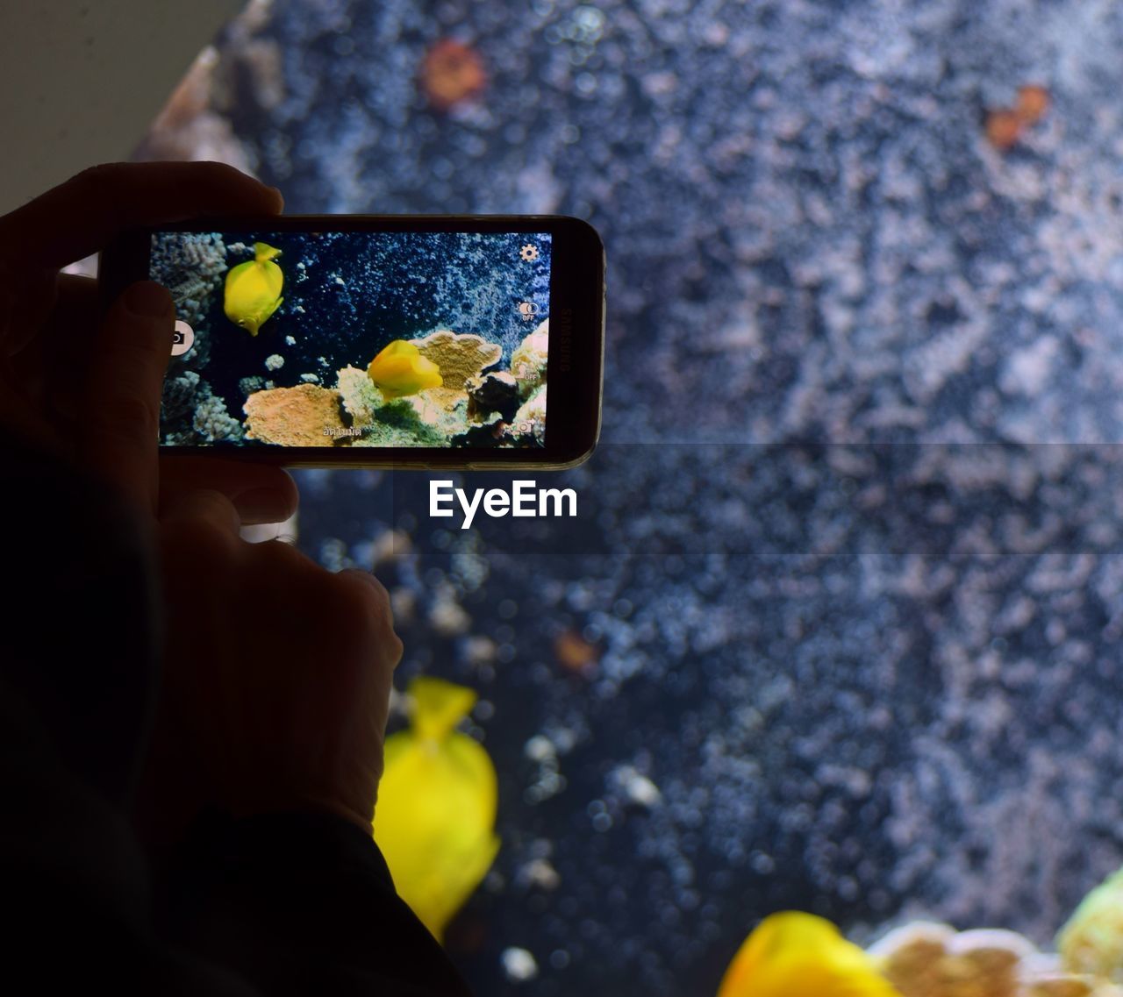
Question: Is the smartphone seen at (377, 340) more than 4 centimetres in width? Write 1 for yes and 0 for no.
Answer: 1

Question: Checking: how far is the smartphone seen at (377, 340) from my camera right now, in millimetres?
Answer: 381 millimetres.

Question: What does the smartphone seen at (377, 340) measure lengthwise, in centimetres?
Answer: 14 centimetres.

